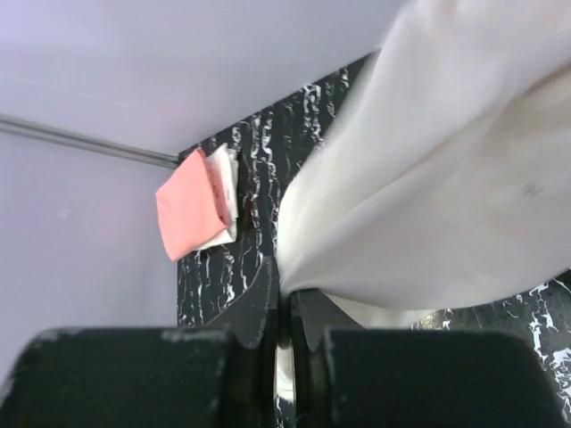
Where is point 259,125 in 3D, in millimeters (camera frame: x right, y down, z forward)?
(-69, -212, 801)

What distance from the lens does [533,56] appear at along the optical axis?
0.200 m

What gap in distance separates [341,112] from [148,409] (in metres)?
0.662

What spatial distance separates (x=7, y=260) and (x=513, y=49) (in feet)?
3.051

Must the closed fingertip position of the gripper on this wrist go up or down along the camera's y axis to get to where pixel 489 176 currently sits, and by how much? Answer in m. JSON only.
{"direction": "up", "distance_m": 0.045}

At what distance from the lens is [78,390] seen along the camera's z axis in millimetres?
31

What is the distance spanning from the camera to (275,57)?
61.9 cm

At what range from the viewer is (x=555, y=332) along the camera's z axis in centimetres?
40.3

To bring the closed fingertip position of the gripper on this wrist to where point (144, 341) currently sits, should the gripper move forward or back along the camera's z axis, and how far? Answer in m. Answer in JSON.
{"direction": "back", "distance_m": 0.116}

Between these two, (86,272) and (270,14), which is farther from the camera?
(86,272)

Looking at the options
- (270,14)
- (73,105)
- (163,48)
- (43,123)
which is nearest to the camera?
(270,14)

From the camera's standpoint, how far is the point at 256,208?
30.74 inches

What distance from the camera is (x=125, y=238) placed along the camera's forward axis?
0.934 meters

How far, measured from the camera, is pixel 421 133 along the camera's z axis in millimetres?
193

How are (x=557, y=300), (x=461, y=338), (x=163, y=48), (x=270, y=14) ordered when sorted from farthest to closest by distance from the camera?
(x=163, y=48) > (x=270, y=14) > (x=557, y=300) > (x=461, y=338)

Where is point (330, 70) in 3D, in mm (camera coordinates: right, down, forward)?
(80, -283, 670)

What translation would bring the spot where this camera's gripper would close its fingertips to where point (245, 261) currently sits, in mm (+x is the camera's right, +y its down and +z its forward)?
(-96, 80, 642)

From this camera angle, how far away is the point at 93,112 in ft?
2.508

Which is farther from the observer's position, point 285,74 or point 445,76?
point 285,74

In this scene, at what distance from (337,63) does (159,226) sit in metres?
0.669

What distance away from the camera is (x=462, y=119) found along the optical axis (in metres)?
0.196

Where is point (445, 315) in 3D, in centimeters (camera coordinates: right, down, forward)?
(22.0, 13.7, 48.7)

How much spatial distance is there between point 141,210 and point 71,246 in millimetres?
201

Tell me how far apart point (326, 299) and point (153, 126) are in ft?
2.825

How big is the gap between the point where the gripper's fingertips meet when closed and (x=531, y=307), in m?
0.414

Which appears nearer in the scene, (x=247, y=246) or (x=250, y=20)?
(x=250, y=20)

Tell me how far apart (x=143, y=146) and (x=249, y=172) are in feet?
1.203
